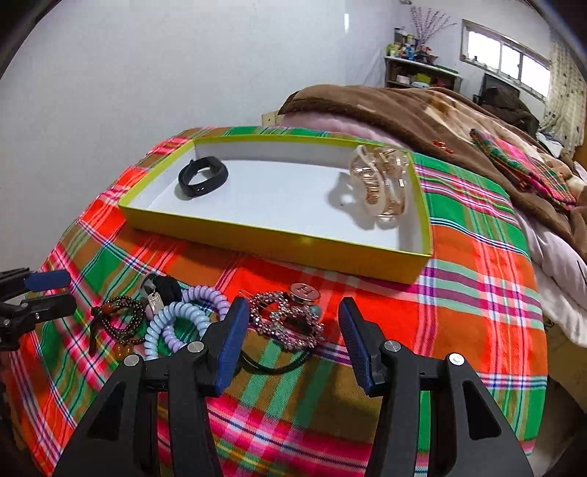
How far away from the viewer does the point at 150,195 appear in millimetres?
224

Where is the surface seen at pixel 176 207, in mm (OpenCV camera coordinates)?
(-123, -42, 216)

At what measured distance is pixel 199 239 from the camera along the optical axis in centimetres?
17.4

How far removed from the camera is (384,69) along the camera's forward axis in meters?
1.540

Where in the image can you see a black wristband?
(203, 177)

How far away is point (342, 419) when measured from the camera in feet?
0.301

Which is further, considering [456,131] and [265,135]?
[456,131]

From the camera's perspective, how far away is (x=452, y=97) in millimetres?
988

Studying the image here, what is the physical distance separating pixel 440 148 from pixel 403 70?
2081 mm

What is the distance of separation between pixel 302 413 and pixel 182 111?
104.7 cm

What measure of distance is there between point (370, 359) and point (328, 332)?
0.057 meters

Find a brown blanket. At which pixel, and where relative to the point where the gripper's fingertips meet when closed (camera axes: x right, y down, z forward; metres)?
(422, 110), offset (0.351, -0.403, 0.323)

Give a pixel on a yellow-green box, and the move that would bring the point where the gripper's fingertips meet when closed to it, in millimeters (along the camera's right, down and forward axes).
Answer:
[279,242], offset (-9, -39, 19)

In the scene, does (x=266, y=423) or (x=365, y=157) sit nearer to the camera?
(x=266, y=423)

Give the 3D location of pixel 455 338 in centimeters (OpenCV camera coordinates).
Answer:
(10.5, 5.9, 10.9)

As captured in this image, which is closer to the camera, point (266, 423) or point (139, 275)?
point (266, 423)

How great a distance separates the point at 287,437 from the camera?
0.285 feet

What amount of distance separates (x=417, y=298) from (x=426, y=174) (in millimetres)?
180

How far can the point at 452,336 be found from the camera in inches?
4.35

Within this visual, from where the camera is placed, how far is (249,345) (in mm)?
123

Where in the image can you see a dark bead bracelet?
(121, 323)
